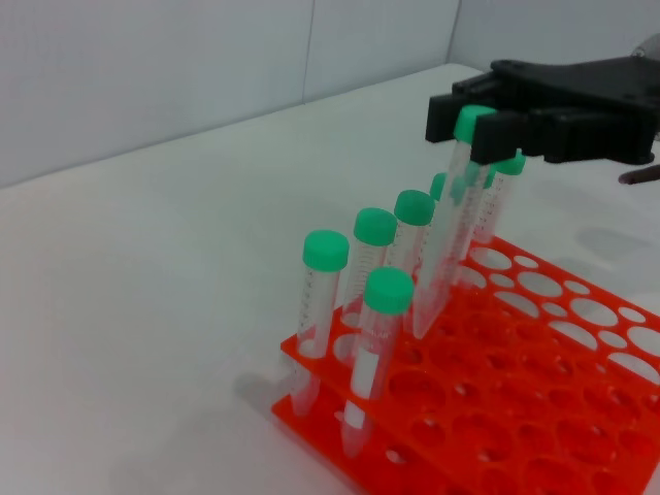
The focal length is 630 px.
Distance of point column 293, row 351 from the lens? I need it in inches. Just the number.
12.6
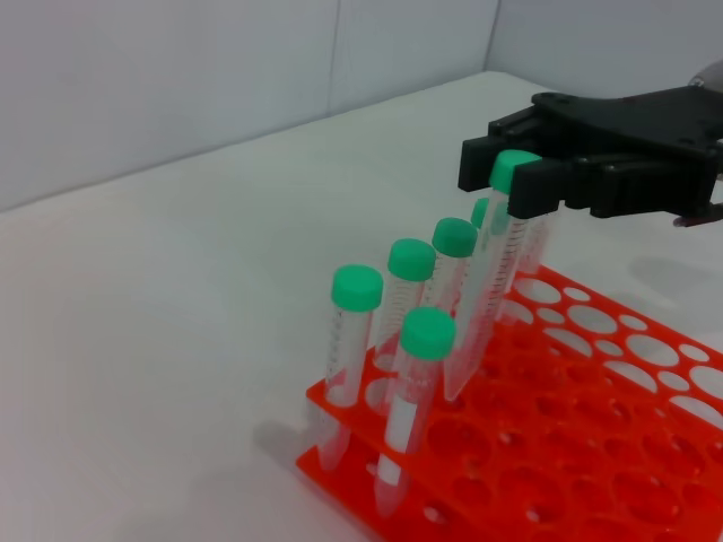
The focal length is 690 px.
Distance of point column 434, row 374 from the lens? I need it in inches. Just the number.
10.7
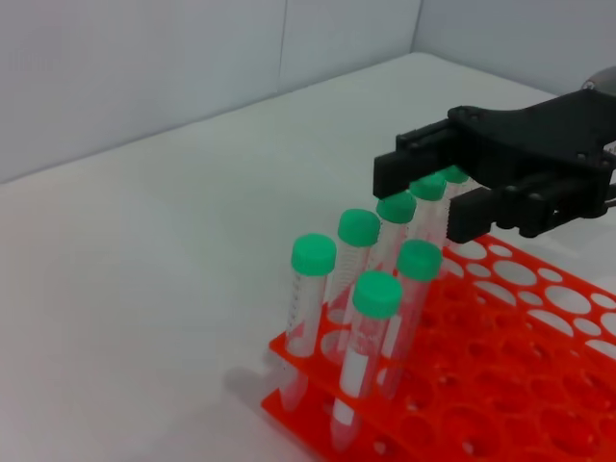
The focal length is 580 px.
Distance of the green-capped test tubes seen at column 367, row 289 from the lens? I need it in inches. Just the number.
10.0
